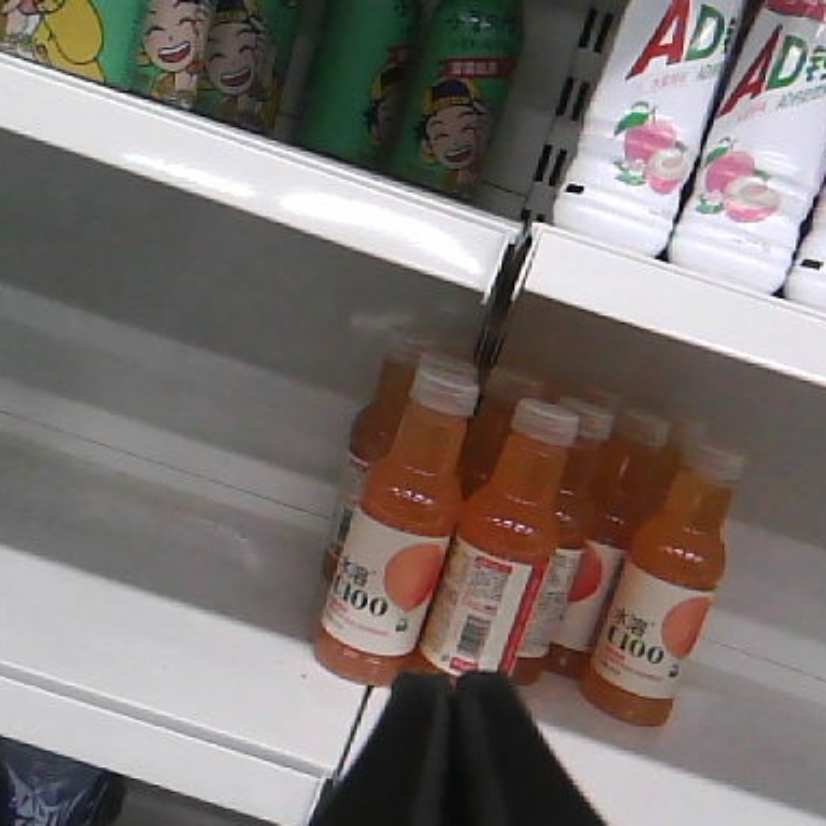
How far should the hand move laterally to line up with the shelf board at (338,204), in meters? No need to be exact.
left by 0.05
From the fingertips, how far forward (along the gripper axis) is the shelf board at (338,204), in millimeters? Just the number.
389
